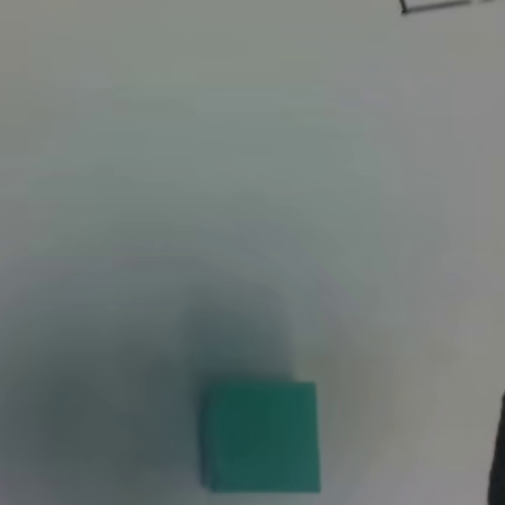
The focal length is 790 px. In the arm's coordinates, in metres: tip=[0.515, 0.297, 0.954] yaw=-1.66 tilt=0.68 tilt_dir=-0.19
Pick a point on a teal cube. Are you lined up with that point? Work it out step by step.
Teal cube: pixel (257, 424)
Where the gripper would land, going straight down: (168, 435)
Gap right in the picture ≈ 0.031 m
Gap up in the picture ≈ 0.003 m
Picture right, in the arm's axes = (cos(yaw), sin(yaw)) = (cos(-1.66), sin(-1.66)) = (-0.089, -0.996)
Picture up, in the arm's axes = (-sin(yaw), cos(yaw)) = (0.996, -0.089)
Move = gap right · picture right + gap up · picture up = 0.031 · (-0.089, -0.996) + 0.003 · (0.996, -0.089) = (0.000, -0.031) m
Goal = tip + move = (0.515, 0.297) + (0.000, -0.031) = (0.515, 0.266) m
Length of the move = √(0.000² + (-0.031)²) = 0.031 m
Lined up (within 0.02 m)? 0.031 ≥ 0.02, so no
